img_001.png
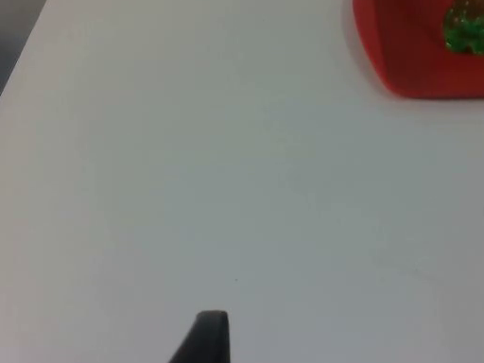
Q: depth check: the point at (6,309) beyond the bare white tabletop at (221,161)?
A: no
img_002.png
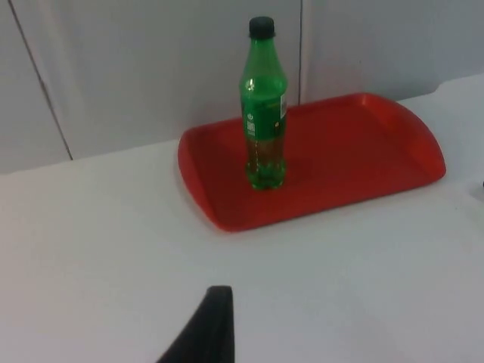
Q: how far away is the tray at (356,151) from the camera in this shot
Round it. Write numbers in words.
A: seventy-four centimetres
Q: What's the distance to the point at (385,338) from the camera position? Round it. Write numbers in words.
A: forty-nine centimetres
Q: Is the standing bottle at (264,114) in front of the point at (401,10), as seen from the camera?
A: yes
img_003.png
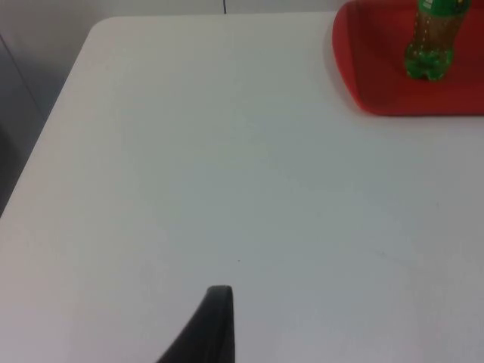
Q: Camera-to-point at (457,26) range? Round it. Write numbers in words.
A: fifty-five centimetres
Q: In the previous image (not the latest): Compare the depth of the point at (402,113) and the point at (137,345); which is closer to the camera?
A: the point at (137,345)
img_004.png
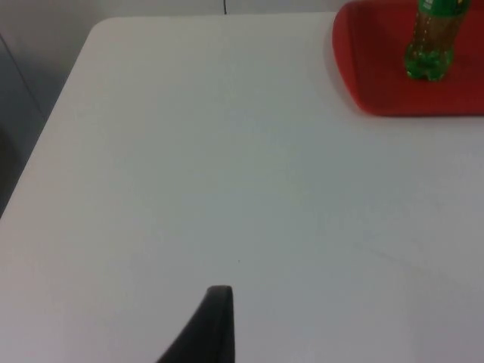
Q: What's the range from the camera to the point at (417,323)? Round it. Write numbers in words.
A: forty centimetres
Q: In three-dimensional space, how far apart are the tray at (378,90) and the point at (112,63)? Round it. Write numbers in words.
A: thirty-eight centimetres
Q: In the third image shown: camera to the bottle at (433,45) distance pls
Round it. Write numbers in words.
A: fifty-seven centimetres
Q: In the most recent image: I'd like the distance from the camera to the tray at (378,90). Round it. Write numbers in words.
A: sixty centimetres
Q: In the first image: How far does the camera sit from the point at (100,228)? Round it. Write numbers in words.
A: forty-nine centimetres
